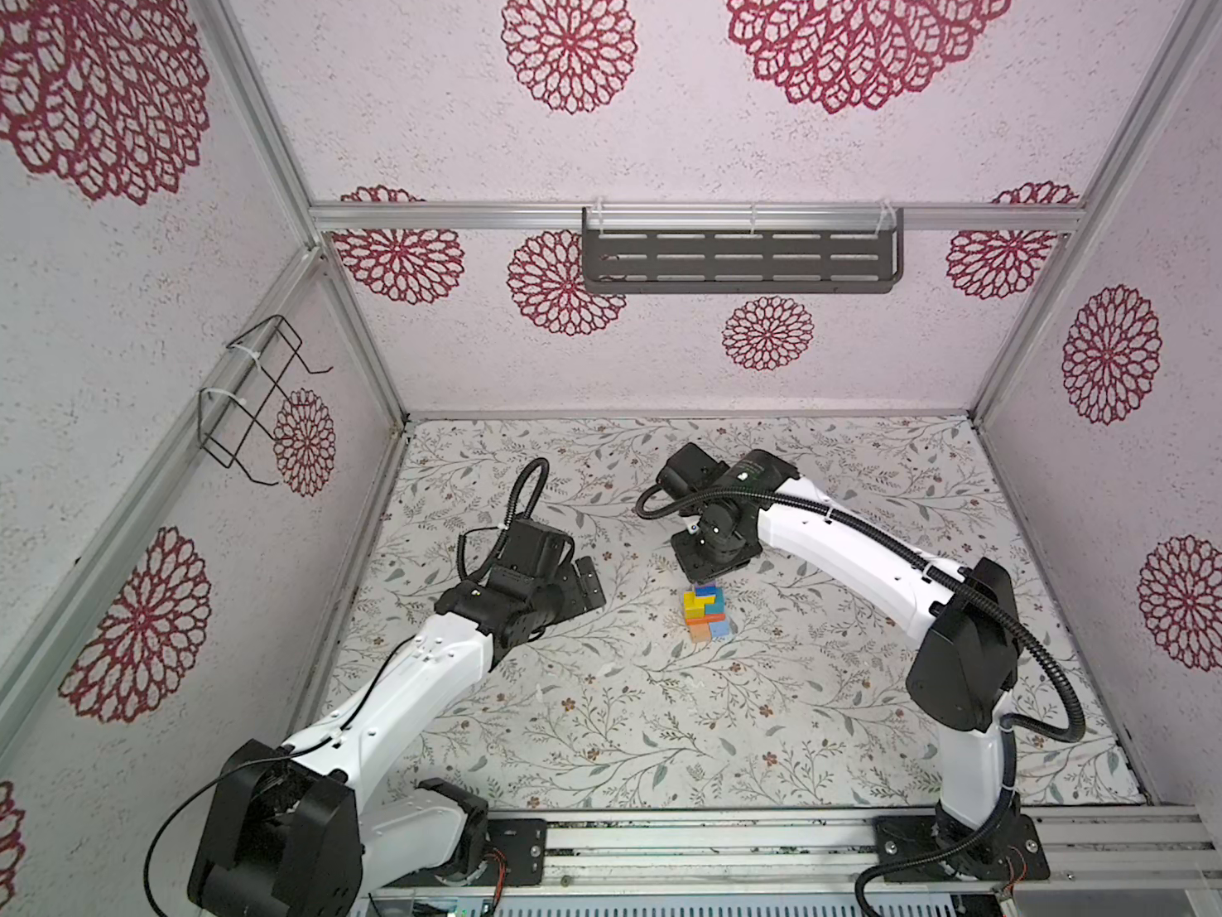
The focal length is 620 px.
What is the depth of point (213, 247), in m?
0.772
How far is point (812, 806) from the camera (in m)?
0.794
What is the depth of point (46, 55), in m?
0.557
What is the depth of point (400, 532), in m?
1.065
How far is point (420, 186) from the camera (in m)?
0.929
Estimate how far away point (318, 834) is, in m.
0.396
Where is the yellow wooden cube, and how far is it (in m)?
(690, 597), 0.897 m
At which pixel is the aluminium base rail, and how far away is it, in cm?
(1142, 848), 77.3 cm
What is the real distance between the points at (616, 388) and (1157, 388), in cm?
87.2
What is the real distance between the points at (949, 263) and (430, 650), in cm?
99.2
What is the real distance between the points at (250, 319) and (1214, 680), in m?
1.329
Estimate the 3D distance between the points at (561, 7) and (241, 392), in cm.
62.3
